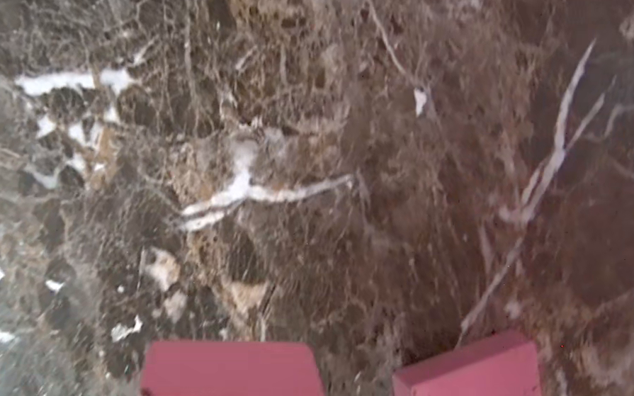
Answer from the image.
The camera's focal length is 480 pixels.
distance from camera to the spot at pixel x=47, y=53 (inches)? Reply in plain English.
The spot at pixel x=47, y=53 sits 5.9 inches from the camera.

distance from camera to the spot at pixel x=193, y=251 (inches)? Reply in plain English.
The spot at pixel x=193, y=251 sits 7.0 inches from the camera.

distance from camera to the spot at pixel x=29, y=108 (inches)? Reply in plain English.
The spot at pixel x=29, y=108 sits 5.9 inches from the camera.

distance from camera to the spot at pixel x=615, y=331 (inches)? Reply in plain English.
The spot at pixel x=615, y=331 sits 10.5 inches from the camera.

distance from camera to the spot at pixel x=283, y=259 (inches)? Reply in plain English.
The spot at pixel x=283, y=259 sits 7.6 inches from the camera.

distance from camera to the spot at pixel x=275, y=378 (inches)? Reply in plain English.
The spot at pixel x=275, y=378 sits 3.0 inches from the camera.

